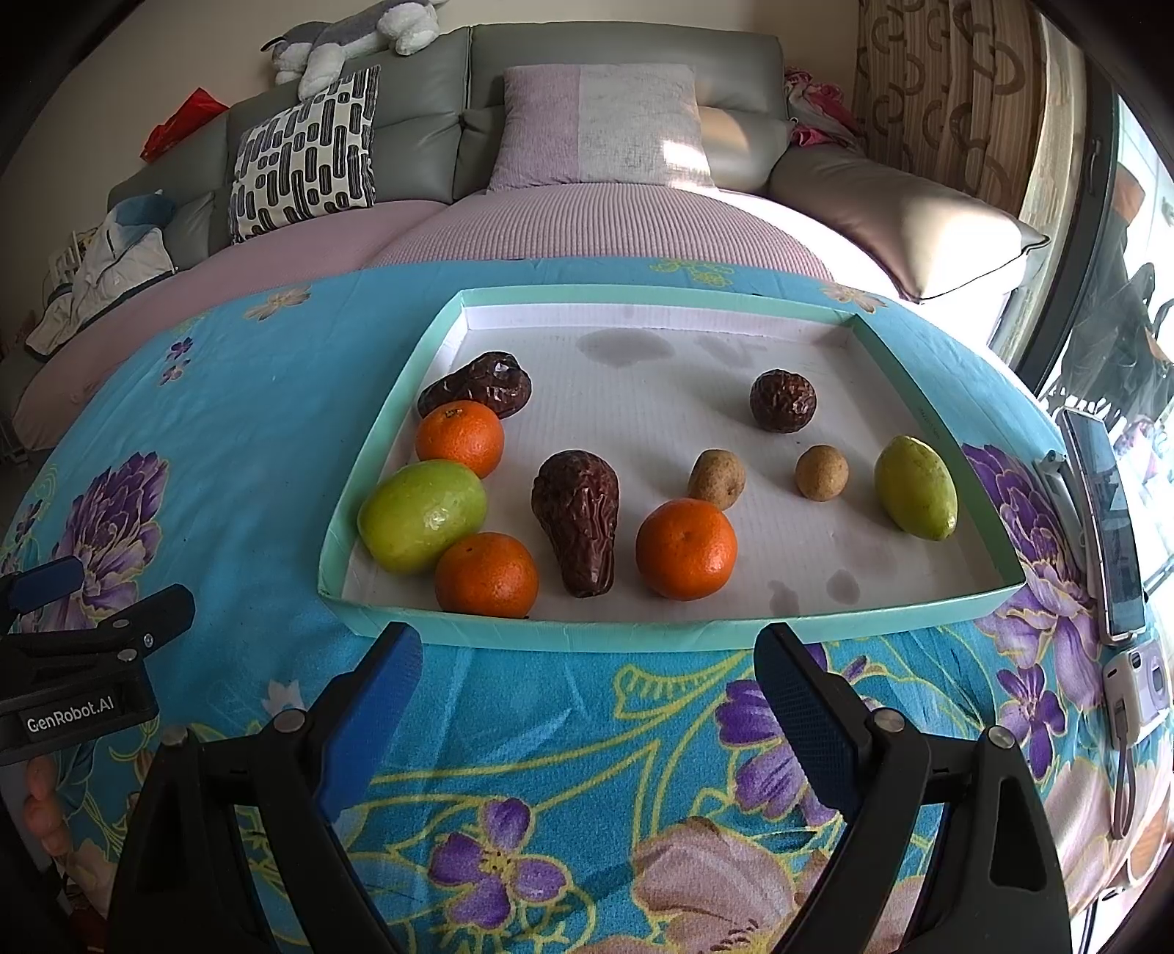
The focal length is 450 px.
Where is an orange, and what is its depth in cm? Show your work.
Location: (687, 544)
Edges: (635, 549), (737, 549)
Span in the image = 737 - 635 = 102 px
True span ≈ 3.5 cm
Distance from the camera = focal length × true span / span in the image = 450 × 3.5 / 102 = 15.4 cm
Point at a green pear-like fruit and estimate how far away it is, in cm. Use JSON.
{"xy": [915, 485], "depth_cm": 16.1}
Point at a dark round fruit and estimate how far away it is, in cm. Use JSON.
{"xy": [780, 395], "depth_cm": 20.1}
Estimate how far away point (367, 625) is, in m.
0.14
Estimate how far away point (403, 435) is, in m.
0.21
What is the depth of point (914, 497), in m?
0.16
